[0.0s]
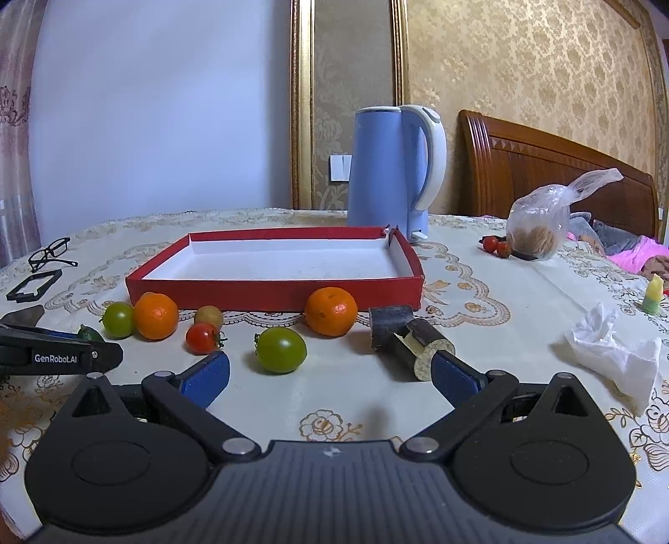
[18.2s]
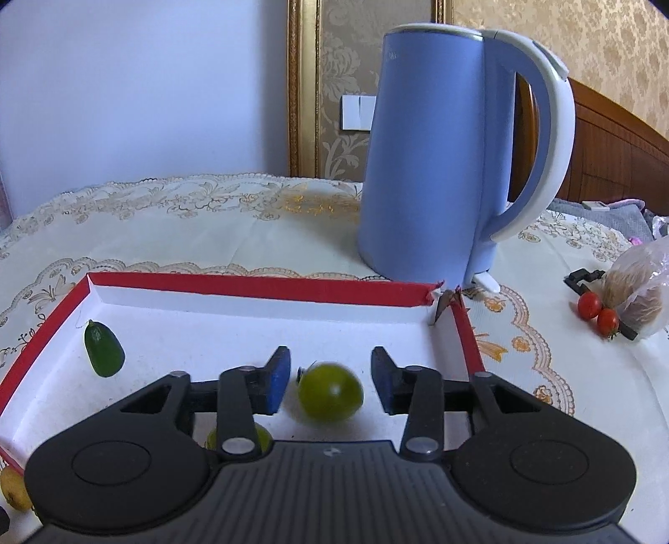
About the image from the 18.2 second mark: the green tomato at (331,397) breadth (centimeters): 3.0
